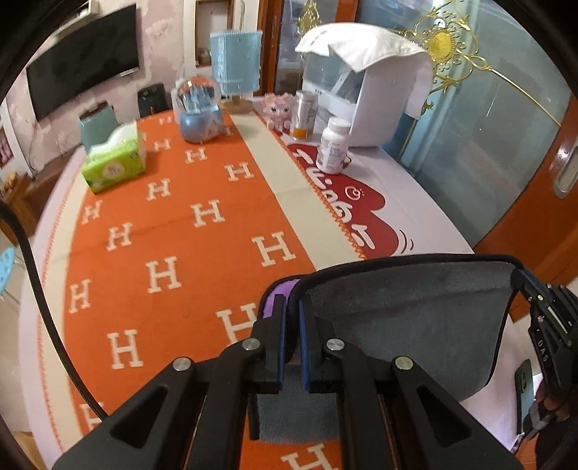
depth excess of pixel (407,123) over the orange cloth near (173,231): 137 millimetres
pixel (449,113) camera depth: 407 millimetres
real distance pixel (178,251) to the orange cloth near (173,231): 37 millimetres
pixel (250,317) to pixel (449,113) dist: 676 millimetres
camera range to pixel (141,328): 204 millimetres
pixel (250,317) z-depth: 233 millimetres
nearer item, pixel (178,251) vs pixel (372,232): pixel (178,251)
